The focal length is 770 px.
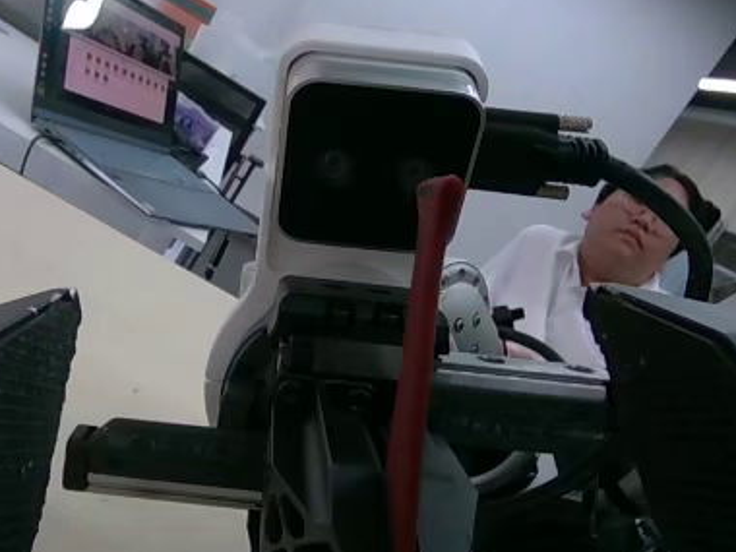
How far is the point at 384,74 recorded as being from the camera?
154mm

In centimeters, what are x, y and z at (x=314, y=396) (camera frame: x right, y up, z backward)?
(-1.1, -2.3, -14.9)

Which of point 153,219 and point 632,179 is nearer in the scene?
point 632,179

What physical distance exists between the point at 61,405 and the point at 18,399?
1.7 centimetres

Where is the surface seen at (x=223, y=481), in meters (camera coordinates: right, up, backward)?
(-0.032, -0.046, -0.169)

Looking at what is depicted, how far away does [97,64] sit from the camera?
3.474 ft

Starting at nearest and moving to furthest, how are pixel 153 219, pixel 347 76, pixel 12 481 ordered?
pixel 12 481 → pixel 347 76 → pixel 153 219

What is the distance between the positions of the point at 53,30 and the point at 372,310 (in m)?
0.979

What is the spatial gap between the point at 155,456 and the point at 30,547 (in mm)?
84

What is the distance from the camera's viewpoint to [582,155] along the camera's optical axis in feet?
0.556

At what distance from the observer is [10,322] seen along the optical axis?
8.0 cm

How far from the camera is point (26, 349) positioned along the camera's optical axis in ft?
0.269

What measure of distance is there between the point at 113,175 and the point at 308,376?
892 mm

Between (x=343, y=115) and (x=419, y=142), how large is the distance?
1.7 centimetres

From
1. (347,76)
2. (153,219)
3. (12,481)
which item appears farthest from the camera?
(153,219)

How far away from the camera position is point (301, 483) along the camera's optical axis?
12.2 centimetres

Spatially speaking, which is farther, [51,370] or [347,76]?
[347,76]

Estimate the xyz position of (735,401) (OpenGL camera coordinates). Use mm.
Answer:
(34, -12, -76)

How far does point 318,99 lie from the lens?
15.2 centimetres

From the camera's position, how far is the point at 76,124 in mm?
1032

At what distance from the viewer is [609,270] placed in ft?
3.700

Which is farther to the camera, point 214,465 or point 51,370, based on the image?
point 214,465

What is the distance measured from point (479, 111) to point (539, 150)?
2.1cm
